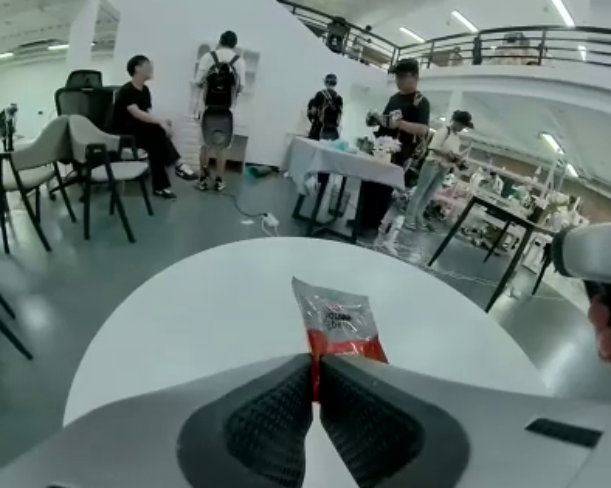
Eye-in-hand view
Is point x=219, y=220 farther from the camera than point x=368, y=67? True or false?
false

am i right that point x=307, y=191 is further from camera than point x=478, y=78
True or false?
false

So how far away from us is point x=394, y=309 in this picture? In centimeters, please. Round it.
approximately 33 centimetres

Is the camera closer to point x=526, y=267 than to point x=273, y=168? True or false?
true

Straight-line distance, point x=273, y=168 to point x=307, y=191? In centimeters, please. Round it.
approximately 296 centimetres

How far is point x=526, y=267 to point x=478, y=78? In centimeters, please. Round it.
approximately 352 centimetres

